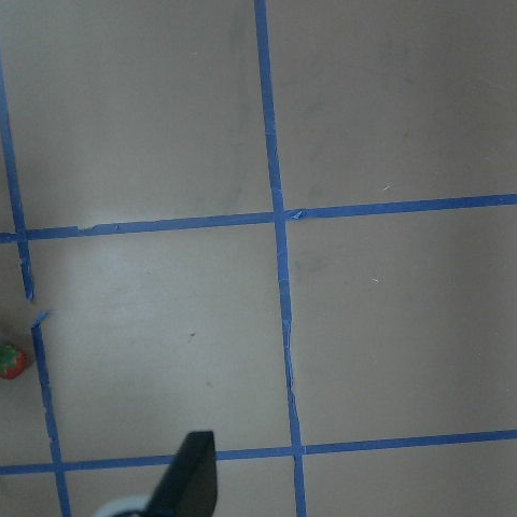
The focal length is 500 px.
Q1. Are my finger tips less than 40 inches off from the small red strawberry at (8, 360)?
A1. Yes

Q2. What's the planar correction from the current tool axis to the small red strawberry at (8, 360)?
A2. 12.3 inches left, 2.6 inches down

